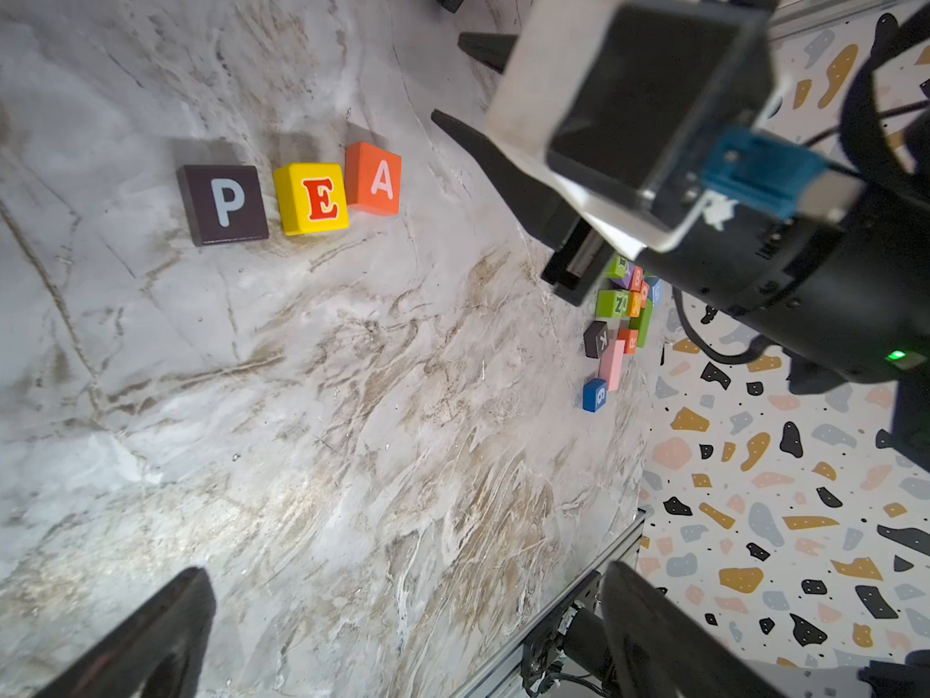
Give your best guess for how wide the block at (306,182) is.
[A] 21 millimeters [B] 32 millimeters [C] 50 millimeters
B
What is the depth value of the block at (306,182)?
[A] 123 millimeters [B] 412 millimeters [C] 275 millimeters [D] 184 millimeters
D
